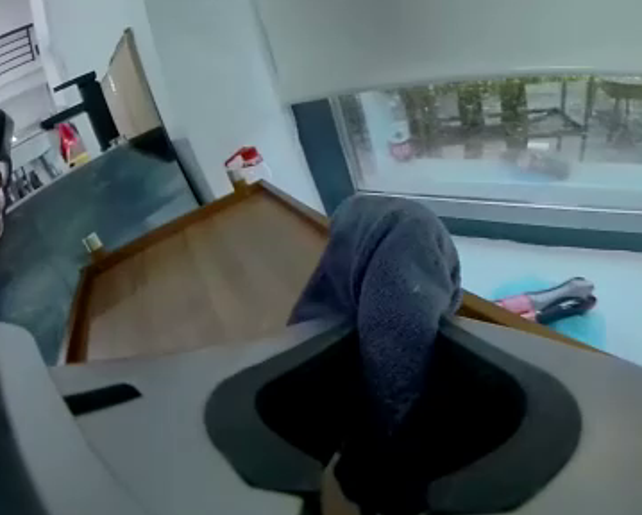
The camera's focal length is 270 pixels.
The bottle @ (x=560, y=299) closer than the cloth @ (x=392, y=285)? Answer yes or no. No
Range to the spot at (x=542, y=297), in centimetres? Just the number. 32.4
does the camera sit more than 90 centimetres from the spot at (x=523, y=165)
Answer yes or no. No
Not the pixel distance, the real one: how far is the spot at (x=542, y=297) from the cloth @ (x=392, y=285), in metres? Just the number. 0.386
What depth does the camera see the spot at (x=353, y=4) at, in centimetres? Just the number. 30.0
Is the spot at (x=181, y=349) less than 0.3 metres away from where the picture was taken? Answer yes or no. Yes
